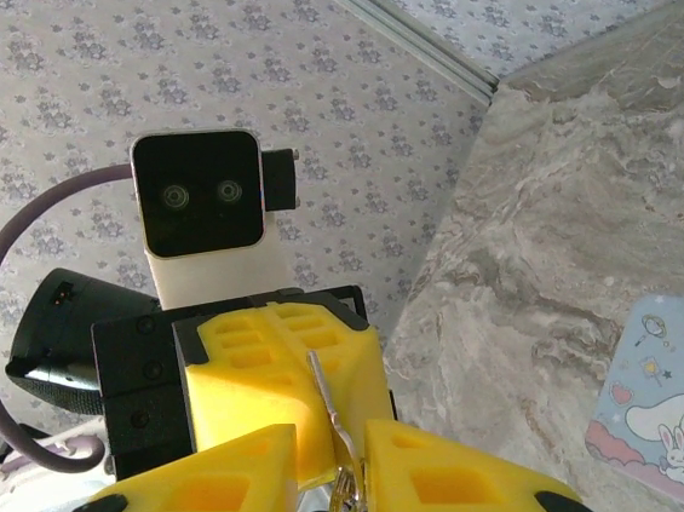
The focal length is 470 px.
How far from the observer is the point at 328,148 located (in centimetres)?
81.0

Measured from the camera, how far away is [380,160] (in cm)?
84.2

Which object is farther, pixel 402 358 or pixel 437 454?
pixel 402 358

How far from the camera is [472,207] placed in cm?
75.5

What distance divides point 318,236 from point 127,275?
12.27 inches

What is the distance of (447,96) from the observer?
879 mm

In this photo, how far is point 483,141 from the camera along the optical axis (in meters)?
0.813

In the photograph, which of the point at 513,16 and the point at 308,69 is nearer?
the point at 513,16

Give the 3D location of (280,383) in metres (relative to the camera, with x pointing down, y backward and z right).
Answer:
(0.028, -0.103, -0.014)

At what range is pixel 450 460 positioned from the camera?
7.3cm

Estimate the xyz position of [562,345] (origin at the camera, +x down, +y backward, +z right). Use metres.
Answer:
(0.094, -0.499, 0.231)

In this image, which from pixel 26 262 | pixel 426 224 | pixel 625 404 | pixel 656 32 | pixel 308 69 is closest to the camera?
pixel 625 404

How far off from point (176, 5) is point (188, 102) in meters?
0.145

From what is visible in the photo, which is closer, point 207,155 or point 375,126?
point 207,155

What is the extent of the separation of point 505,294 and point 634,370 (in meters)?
0.263

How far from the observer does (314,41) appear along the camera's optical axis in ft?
2.591

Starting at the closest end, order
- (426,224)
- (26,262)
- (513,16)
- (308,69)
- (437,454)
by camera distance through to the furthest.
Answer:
(437,454) → (26,262) → (513,16) → (308,69) → (426,224)

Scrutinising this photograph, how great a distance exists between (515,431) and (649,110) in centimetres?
38.1

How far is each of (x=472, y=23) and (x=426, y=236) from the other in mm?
360

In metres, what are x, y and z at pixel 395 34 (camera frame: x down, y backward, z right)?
(-0.386, -0.829, 0.092)

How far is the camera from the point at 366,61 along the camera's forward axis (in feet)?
2.700

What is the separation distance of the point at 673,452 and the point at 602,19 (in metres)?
0.583

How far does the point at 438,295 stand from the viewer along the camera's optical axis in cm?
73.3
